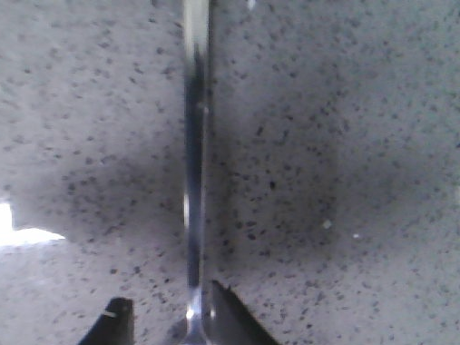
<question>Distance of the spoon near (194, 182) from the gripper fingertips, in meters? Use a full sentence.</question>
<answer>The distance from the fingertips to the spoon near (194, 182) is 0.062 m.</answer>
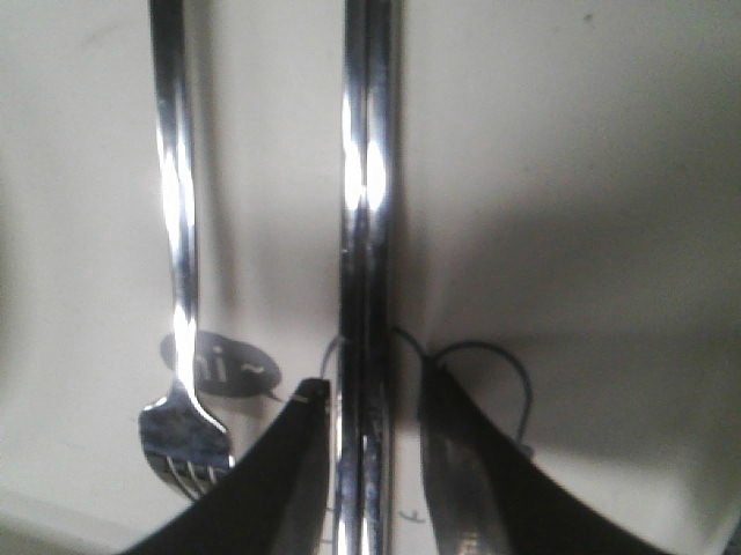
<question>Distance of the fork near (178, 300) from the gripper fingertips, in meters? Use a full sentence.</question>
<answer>The distance from the fingertips to the fork near (178, 300) is 0.053 m.</answer>
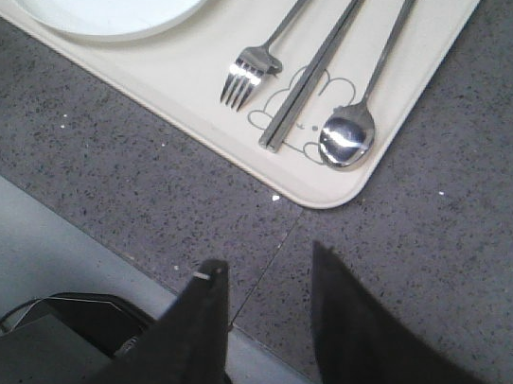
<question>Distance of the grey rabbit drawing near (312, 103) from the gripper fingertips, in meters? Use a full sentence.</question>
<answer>The distance from the fingertips to the grey rabbit drawing near (312, 103) is 0.243 m.</answer>
